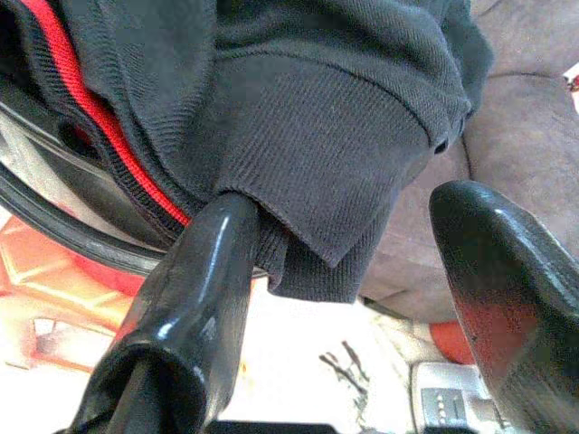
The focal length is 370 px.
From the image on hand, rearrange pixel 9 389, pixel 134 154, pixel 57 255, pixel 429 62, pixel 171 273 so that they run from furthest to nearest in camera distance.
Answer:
pixel 9 389
pixel 57 255
pixel 429 62
pixel 134 154
pixel 171 273

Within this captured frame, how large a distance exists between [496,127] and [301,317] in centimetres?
64.3

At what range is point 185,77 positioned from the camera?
0.101 meters

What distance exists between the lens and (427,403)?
3.068 ft

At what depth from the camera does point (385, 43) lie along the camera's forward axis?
0.114m

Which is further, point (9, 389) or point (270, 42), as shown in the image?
point (9, 389)

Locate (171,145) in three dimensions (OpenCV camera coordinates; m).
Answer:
(-0.031, -0.017, 0.093)

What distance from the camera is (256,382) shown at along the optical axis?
2.677 feet

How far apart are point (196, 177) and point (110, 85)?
29mm

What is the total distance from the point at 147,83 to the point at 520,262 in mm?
89

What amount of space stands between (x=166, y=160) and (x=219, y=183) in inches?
0.60

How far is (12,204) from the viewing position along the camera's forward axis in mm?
176

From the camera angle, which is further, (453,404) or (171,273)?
(453,404)

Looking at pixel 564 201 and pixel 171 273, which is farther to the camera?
pixel 564 201

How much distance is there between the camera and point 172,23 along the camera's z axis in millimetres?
109

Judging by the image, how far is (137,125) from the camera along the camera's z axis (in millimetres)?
88

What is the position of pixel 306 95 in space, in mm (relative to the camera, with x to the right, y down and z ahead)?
(4, -33, 103)

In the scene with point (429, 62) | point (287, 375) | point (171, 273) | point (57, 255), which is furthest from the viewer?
point (287, 375)

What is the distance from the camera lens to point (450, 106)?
0.407 ft

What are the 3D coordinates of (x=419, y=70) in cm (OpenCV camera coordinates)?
(3.9, -4.3, 11.2)

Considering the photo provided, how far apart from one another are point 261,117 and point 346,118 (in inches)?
0.96

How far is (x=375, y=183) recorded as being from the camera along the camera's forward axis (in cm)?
11.1

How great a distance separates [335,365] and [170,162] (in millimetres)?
931
